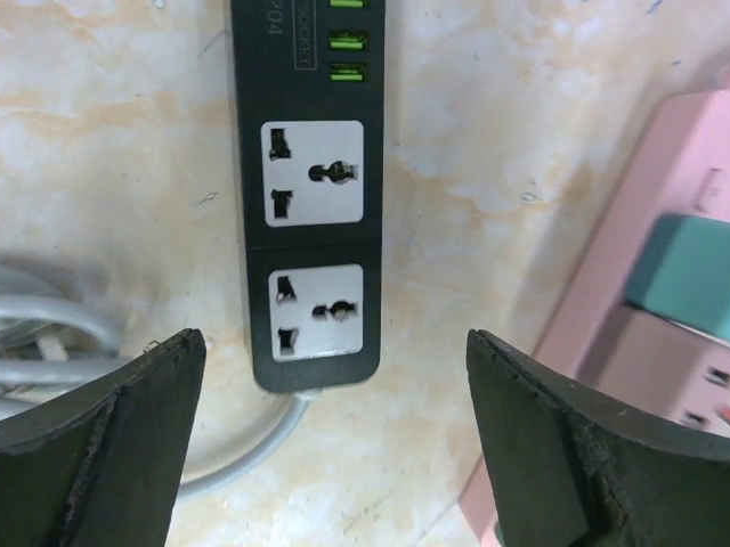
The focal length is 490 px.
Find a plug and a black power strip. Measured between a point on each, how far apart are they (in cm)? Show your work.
Plug: pixel (716, 278), depth ≈ 17.4 cm
Black power strip: pixel (309, 42), depth ≈ 15.2 cm
Offset in the image plane ≈ 16.2 cm
Depth offset = 17.4 - 15.2 = 2.2 cm
Distance = sqrt(offset in the image plane^2 + depth offset^2) = sqrt(16.2^2 + 2.2^2) = 16.3 cm
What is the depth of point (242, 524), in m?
0.230
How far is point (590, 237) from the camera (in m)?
0.234
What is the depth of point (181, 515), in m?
0.221
